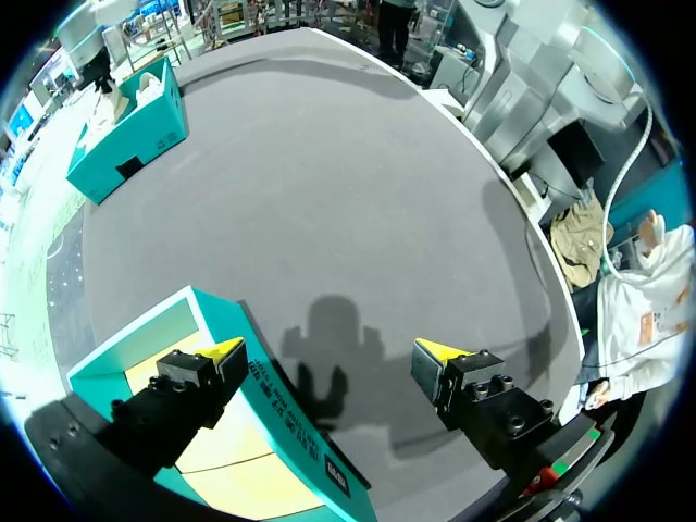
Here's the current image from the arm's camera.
Tell me the distance from the viewpoint to point (x=349, y=257). I need it in cm. Roughly is fine. Answer: Its depth is about 34 cm.
Tell me the distance from the viewpoint to point (x=517, y=185). I need it in cm. Roughly is fine. Answer: Its depth is about 75 cm.
Tell me the distance from the viewpoint to point (x=373, y=370). I need it in cm. Roughly is fine. Answer: Its depth is about 29 cm.
Tell me the distance from the viewpoint to point (x=360, y=237). I need it in cm. Roughly is fine. Answer: Its depth is about 35 cm.
Tell me the distance from the viewpoint to point (x=386, y=436). I need it in cm. Roughly is fine. Answer: Its depth is about 26 cm.
Tell me the distance from the viewpoint to point (x=378, y=191). I need it in cm. Roughly is fine. Answer: Its depth is about 38 cm.
How far does the camera sit from point (x=368, y=324) (cm)? Roughly is fine. Answer: 31 cm or so.
In three-dimensional space, how far apart are point (x=368, y=324) and point (x=360, y=237) (cm)? Roughly is fine. Answer: Around 13 cm, point to point.
